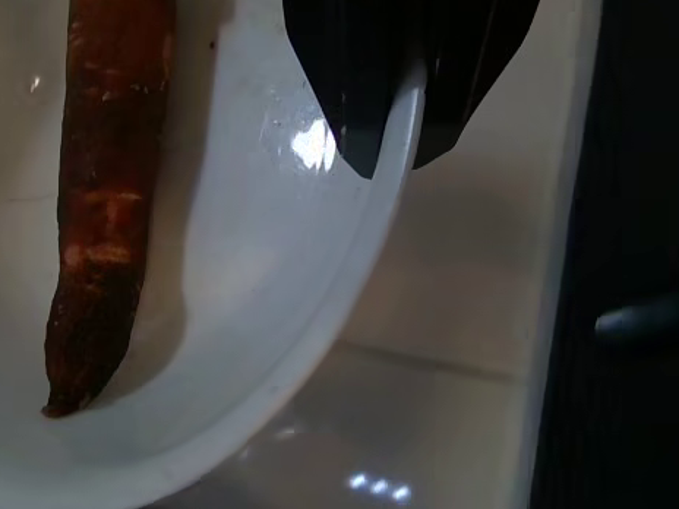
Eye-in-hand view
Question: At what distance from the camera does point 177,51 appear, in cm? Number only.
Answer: 14.1

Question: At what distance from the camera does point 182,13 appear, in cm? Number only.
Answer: 14.1

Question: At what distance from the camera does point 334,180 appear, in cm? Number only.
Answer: 11.5

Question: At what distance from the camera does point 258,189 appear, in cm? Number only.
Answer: 12.8

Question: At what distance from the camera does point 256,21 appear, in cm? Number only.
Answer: 13.2

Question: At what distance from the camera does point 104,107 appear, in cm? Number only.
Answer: 13.0

